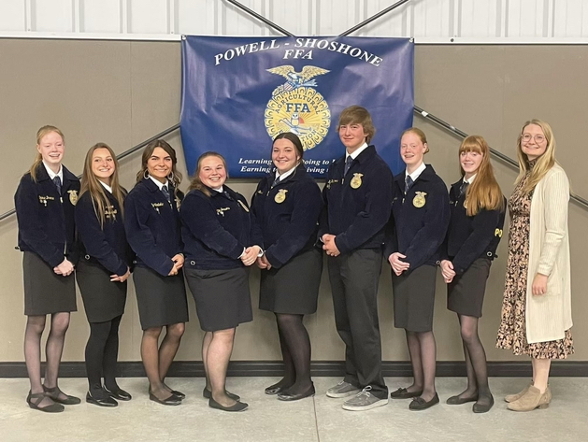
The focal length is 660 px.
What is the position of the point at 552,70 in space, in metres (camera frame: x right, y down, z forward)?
(1.65, -0.96, 4.20)

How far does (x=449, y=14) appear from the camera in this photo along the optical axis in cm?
419

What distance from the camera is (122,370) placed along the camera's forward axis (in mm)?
4219

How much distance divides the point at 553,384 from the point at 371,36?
246 cm

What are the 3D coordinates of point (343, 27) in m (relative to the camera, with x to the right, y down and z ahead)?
(0.32, -1.23, 4.20)

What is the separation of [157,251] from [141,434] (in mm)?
921

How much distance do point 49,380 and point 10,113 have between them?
5.53 feet

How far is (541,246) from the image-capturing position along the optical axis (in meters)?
3.52

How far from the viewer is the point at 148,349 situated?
12.0ft

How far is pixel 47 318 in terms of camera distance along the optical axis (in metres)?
4.21

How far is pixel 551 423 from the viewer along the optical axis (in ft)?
11.2

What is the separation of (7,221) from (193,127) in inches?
52.3

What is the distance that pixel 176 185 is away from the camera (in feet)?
12.4

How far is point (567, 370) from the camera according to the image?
4266 mm

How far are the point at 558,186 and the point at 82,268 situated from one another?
8.52 ft

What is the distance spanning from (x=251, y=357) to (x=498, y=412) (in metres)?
1.56

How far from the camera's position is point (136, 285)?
143 inches

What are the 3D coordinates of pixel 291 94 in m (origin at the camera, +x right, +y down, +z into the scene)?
(-0.02, -0.79, 4.15)
